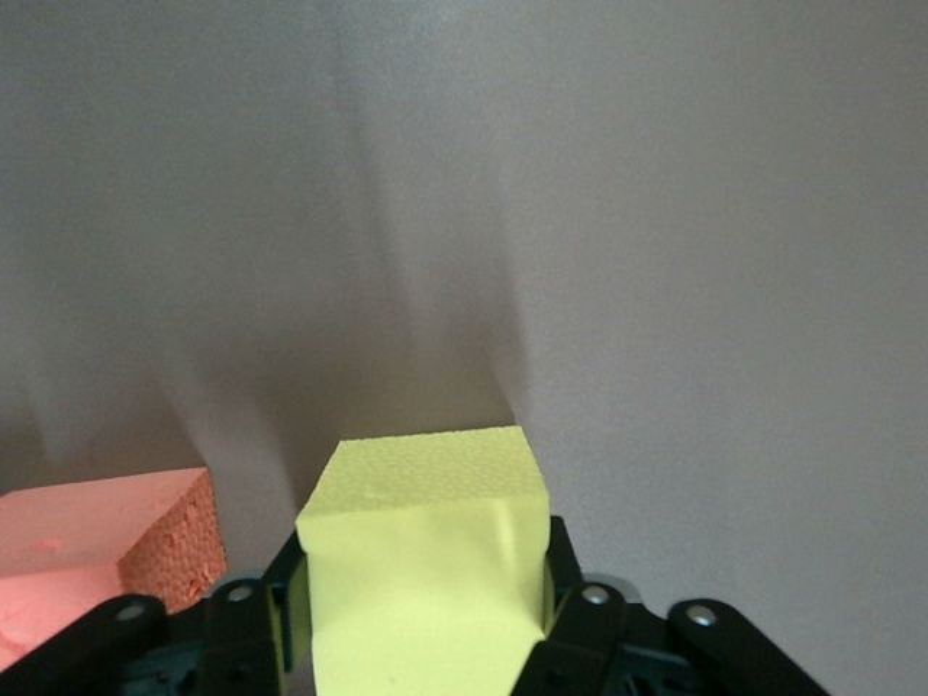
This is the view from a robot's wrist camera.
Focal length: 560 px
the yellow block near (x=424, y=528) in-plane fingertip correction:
Left by 0.0cm / up by 2.2cm
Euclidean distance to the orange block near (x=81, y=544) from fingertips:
9.0cm
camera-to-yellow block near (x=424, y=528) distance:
13.6cm
